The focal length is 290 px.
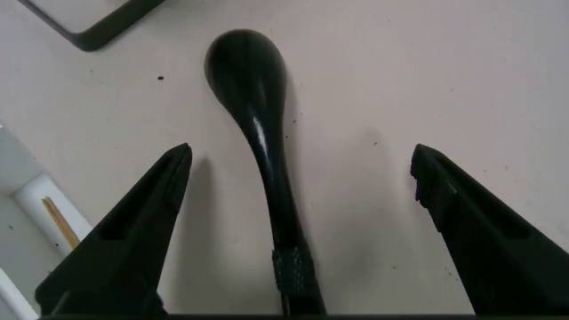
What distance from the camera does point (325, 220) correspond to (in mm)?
135

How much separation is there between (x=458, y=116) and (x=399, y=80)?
0.038m

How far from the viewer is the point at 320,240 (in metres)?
0.132

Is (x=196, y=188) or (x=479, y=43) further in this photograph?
(x=479, y=43)

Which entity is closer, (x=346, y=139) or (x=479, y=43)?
(x=346, y=139)

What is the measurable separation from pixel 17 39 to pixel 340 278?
20.4 centimetres

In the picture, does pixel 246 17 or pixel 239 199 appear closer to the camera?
pixel 239 199

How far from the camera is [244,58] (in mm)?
128

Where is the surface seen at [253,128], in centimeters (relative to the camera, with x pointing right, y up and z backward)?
(-1.2, 1.4, -12.1)

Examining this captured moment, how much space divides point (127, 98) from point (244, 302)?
114 mm

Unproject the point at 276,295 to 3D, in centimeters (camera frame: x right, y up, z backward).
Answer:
(-0.3, -5.7, -12.3)

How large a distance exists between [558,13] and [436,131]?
0.145 m

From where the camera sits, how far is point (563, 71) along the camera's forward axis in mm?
182

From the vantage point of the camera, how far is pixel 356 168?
14.5 centimetres

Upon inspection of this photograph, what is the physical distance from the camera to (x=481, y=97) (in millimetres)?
169

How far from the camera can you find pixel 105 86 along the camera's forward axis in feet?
0.485

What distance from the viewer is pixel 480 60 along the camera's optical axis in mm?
178
